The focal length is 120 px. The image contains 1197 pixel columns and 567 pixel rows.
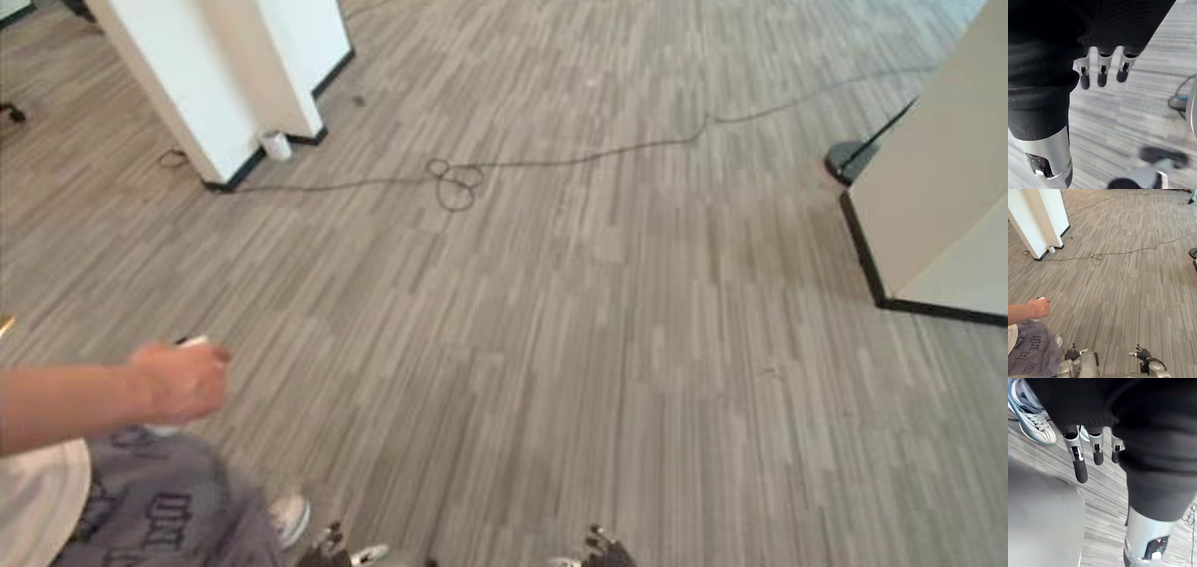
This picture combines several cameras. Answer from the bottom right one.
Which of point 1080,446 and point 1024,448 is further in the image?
point 1024,448

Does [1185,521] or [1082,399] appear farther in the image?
[1185,521]

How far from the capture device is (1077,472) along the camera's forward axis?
0.173 metres

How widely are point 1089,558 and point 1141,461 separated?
75.7 centimetres

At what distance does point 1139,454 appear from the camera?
0.066 m

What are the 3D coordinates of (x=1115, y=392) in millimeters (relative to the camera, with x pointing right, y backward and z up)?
(7, -64, 41)

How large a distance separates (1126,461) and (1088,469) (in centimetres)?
59.8

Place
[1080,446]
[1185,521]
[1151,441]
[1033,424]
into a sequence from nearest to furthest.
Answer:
1. [1151,441]
2. [1080,446]
3. [1033,424]
4. [1185,521]

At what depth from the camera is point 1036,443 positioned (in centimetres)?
55.8

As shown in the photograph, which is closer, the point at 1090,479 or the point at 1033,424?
the point at 1033,424

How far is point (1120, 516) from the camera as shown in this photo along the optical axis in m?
0.746

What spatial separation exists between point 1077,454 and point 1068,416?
67 millimetres

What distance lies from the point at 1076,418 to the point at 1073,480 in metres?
0.550

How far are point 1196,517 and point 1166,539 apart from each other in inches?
58.34

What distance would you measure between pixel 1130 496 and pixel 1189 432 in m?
0.051

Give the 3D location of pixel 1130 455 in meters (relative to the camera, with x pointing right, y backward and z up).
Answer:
(0.017, -0.072, 0.010)

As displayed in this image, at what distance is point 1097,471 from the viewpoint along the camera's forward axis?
691 millimetres

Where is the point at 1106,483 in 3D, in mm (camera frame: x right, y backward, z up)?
(23, -711, -66)

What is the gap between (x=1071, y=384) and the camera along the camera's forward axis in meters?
0.072

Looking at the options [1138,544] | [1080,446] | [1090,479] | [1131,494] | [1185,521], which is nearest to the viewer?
[1131,494]

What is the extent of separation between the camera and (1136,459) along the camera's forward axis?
69mm

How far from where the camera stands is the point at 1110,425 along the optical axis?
0.287 ft

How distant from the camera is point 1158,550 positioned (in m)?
0.097
